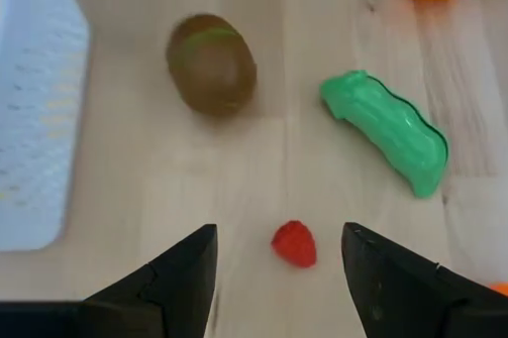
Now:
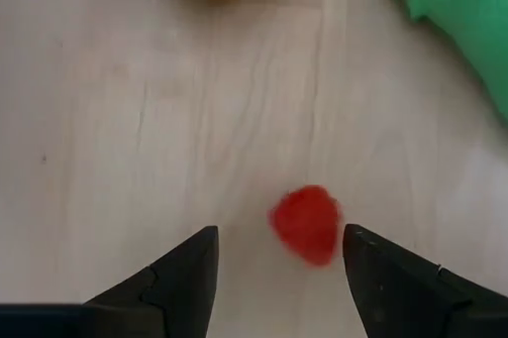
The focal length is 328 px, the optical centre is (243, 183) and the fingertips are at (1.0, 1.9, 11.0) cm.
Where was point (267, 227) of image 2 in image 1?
[267, 250]
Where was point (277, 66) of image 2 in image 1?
[262, 152]
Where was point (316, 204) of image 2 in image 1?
[297, 231]
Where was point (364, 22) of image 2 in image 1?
[309, 124]
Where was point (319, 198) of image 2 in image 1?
[298, 227]
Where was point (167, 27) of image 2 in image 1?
[195, 135]
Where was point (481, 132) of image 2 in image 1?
[387, 183]
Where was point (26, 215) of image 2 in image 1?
[113, 256]
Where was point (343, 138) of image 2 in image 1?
[306, 192]
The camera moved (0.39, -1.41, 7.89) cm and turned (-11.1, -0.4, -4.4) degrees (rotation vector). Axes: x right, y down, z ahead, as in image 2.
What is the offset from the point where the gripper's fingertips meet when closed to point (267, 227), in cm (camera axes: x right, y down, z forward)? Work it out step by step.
In image 1: (267, 250)
Lens distortion: small
Corrected for the turn = (267, 250) rotated by (11.1, 0.4, 4.4) degrees = (266, 187)
Parallax in y = 187 − 227 = -40 px
Pixels from centre = 187 − 183 = 4 px
Depth = (focal length × move down − pixels from centre × move ahead) ÷ parallax = (328 × (-1.41) − 4 × 7.89) ÷ (-40) = (-462.48 − 31.56) ÷ (-40) = -494.04 ÷ (-40) = 12.4 cm
Right of the camera = (x − centre x) × depth ÷ focal length = (267 − 243) × 12.4 ÷ 328 = 0.9 cm
Down from the camera = (y − centre y) × depth ÷ focal length = (227 − 183) × 12.4 ÷ 328 = 1.7 cm
Offset = (right, down, depth) − fingertips = (0.9, 1.7, 12.4) − (1.0, 1.9, 11.0) = (-0.1, -0.2, 1.4) cm
Between the fingers? maybe
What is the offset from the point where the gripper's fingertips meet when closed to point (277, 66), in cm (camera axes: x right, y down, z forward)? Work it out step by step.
In image 1: (262, 152)
Lens distortion: small
Corrected for the turn = (262, 152) rotated by (11.1, 0.4, 4.4) degrees = (270, 88)
Parallax in y = 88 − 66 = 22 px
Pixels from centre = 88 − 183 = -95 px
Depth = (focal length × move down − pixels from centre × move ahead) ÷ parallax = (328 × (-1.41) − (-95) × 7.89) ÷ 22 = (-462.48 − (-749.55)) ÷ 22 = 287.07 ÷ 22 = 13.0 cm
Right of the camera = (x − centre x) × depth ÷ focal length = (277 − 243) × 13.0 ÷ 328 = 1.3 cm
Down from the camera = (y − centre y) × depth ÷ focal length = (66 − 183) × 13.0 ÷ 328 = -4.6 cm
Offset = (right, down, depth) − fingertips = (1.3, -4.6, 13.0) − (1.0, 1.9, 11.0) = (0.3, -6.5, 2.0) cm
Between the fingers? no
